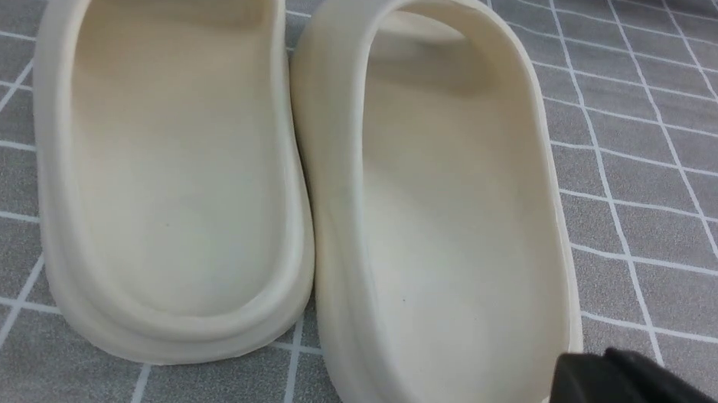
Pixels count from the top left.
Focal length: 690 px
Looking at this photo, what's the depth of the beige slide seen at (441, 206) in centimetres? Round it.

29 centimeters

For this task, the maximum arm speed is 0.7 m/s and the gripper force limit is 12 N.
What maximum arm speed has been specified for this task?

The maximum arm speed specified is 0.7 m/s.

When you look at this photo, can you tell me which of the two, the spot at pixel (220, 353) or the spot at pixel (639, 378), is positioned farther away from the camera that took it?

The spot at pixel (220, 353)

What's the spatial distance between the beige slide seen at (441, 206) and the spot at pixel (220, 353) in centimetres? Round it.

12 centimeters

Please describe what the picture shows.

The picture shows a pair of cream-coloured slip-on shoes lying side by side on a grey surface with white grid lines, with part of a dark object at the lower right edge.

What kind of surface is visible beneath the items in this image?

The items rest on a grey surface marked with a grid of white lines.

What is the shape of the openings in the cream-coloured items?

Elongated and rounded, roughly oval.

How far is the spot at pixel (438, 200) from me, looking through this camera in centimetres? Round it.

30 centimeters

